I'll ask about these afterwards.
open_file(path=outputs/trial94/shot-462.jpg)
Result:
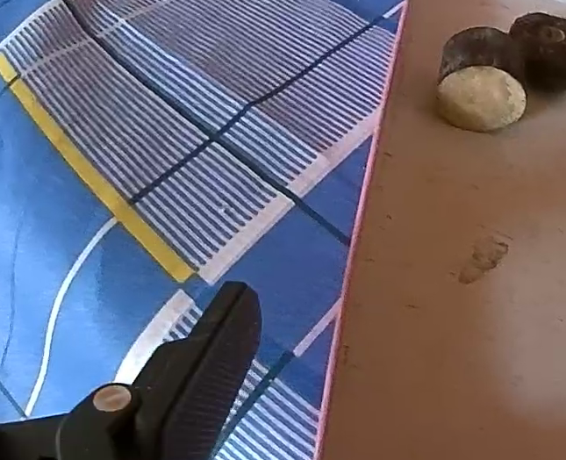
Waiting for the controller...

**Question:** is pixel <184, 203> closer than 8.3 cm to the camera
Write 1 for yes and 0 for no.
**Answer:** 0

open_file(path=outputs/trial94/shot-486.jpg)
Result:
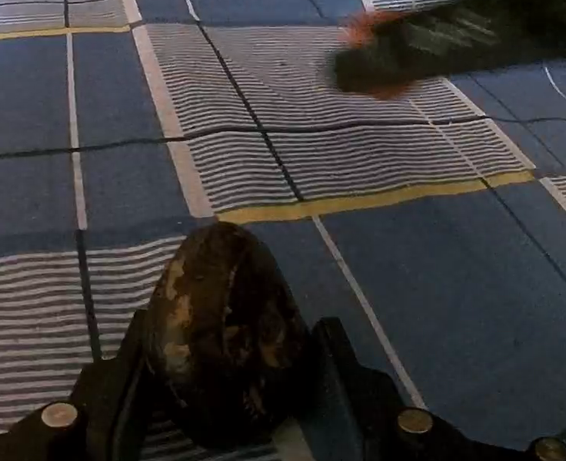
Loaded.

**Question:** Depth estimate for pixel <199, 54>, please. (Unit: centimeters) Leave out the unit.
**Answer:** 23.3

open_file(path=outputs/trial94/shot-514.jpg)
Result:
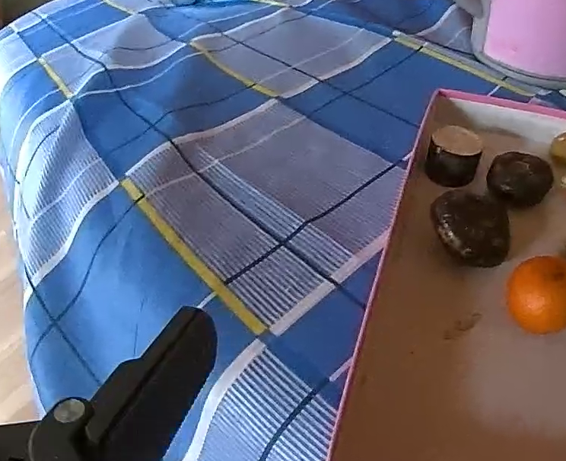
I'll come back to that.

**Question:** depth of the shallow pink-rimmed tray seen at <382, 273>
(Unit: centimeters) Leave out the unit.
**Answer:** 22.0

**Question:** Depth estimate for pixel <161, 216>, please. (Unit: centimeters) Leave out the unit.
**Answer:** 29.3

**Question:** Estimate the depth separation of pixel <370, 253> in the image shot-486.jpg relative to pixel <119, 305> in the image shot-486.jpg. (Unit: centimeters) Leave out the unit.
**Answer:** 3.4

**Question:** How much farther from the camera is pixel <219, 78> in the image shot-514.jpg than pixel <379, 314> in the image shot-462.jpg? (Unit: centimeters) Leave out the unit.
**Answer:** 26.4

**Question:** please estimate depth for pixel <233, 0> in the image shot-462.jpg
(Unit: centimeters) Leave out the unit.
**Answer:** 26.1

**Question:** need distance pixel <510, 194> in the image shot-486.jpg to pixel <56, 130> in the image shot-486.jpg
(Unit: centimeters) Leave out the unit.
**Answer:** 20.1

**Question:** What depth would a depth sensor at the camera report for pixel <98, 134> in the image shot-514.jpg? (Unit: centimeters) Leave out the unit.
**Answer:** 37.7

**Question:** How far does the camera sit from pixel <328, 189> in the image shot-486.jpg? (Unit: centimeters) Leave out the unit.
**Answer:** 17.9

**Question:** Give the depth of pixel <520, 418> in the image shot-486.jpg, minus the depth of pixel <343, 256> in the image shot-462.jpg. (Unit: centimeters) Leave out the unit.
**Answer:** -5.8

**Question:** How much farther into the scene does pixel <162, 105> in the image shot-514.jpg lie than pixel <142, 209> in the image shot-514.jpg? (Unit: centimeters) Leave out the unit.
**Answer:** 9.4

